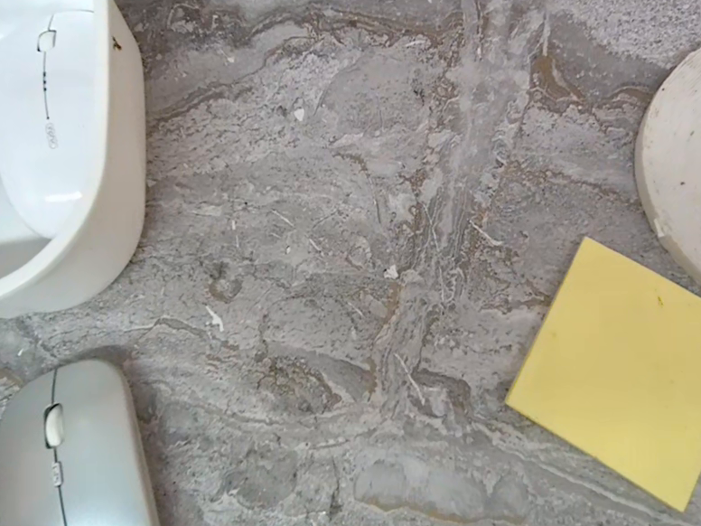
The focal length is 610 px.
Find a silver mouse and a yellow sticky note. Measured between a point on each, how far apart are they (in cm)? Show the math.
Silver mouse: at (79, 522), depth ≈ 22.7 cm
Yellow sticky note: at (627, 376), depth ≈ 24.6 cm
Difference across the image ≈ 21.7 cm
Depth difference = 24.6 − 22.7 = 1.9 cm
Total distance = √(difference across the image² + depth difference²) = √(21.7² + 1.9²) = 21.8 cm
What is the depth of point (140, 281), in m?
0.277
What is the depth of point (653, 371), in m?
0.246
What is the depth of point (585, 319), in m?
0.253
